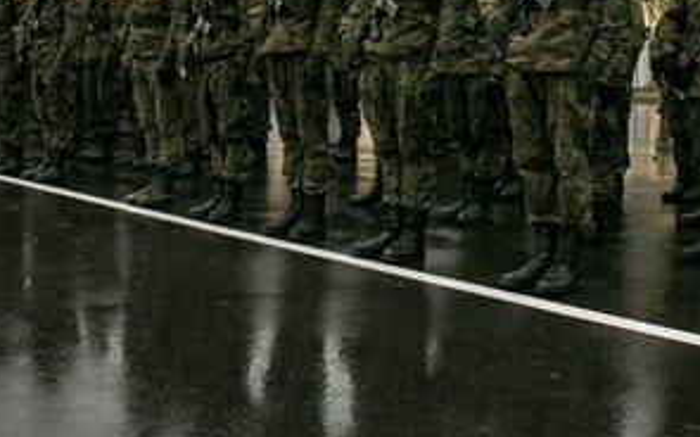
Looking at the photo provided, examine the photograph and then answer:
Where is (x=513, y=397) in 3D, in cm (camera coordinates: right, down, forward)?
(60, 65, 425)

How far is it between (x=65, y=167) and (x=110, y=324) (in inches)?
248

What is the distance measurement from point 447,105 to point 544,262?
13.3 feet

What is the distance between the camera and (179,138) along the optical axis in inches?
365

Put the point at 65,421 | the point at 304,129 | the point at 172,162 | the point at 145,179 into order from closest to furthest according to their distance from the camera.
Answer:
the point at 65,421
the point at 304,129
the point at 172,162
the point at 145,179

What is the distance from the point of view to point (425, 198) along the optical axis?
7010 mm

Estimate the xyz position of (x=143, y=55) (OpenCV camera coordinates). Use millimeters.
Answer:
(-1727, -1361, 9599)

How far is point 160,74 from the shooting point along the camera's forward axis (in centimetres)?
910

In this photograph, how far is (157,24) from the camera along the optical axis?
9814 mm

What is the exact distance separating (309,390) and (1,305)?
6.95 feet

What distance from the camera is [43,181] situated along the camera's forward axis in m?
10.9

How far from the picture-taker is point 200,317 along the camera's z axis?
549 centimetres

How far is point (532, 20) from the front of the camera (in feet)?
20.2

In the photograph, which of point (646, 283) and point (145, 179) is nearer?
point (646, 283)

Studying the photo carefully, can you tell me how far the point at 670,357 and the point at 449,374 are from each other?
969 mm

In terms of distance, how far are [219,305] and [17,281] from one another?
1.30 meters

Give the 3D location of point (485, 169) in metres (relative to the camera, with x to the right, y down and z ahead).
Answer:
(1.09, -0.39, 9.23)

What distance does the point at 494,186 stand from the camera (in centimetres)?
992

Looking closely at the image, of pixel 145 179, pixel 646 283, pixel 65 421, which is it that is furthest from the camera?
pixel 145 179

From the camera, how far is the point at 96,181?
11085 millimetres

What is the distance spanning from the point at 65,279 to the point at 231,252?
1.13m

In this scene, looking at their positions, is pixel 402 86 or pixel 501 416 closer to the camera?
pixel 501 416

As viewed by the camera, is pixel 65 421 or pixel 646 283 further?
pixel 646 283
